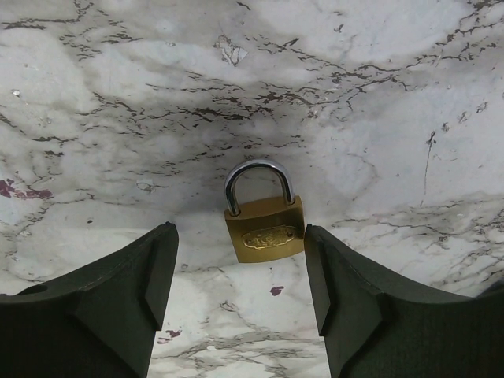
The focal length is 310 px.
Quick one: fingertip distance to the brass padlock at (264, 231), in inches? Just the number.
0.4
